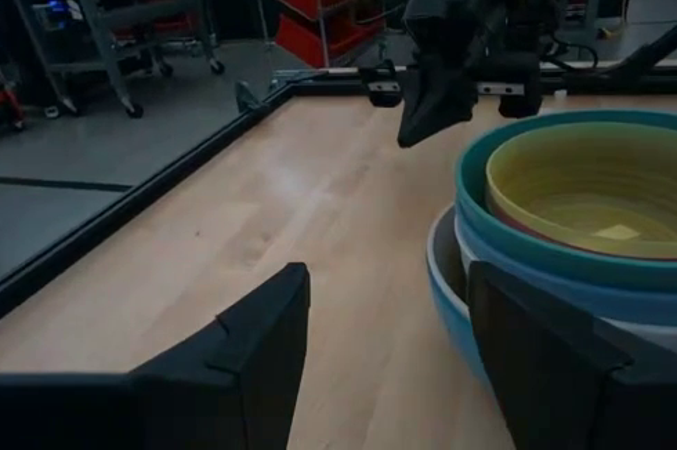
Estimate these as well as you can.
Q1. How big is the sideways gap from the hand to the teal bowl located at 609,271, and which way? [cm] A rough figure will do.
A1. Right: 9 cm.

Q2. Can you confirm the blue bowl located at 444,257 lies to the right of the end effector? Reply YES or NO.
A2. YES.

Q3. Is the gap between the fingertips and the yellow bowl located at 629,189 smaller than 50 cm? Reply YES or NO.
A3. YES.

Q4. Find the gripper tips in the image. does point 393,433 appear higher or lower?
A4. Lower.

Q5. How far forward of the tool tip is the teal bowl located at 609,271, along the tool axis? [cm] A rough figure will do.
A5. Roughly 5 cm.

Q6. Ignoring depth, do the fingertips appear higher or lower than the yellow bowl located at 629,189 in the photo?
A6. Lower.

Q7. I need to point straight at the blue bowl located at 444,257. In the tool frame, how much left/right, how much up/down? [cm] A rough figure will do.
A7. Right: 4 cm, then down: 6 cm.

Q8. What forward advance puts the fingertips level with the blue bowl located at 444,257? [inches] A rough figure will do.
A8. Roughly 5 in.

